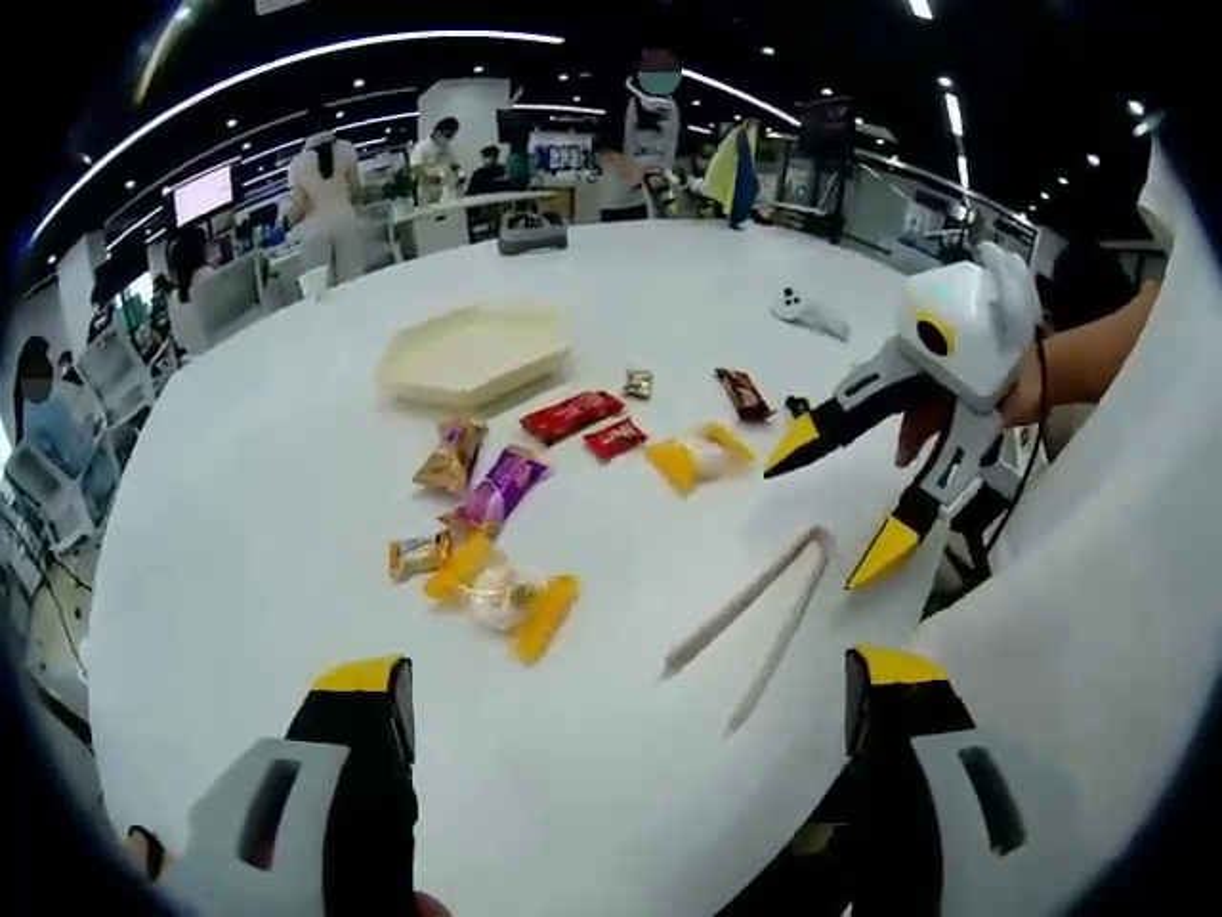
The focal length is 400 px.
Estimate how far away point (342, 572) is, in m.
0.212
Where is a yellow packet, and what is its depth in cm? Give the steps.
Location: (701, 457)
Opposite edges: (689, 434), (712, 479)
Apparent size = √((712 - 689)² + (479 - 434)²) = 51 px
Actual size ≈ 3.6 cm
Depth = focal length × actual size / apparent size = 400 × 3.6 / 51 = 28.2 cm
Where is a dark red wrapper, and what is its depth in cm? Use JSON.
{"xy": [579, 411], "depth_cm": 32.6}
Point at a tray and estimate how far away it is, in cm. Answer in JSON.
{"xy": [464, 358], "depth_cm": 40.9}
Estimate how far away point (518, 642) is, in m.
0.187
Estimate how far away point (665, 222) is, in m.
1.276
